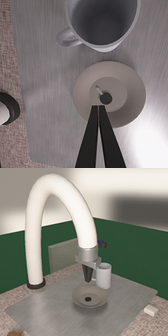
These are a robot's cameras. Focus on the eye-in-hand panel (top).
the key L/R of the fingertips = right
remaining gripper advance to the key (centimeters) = 7
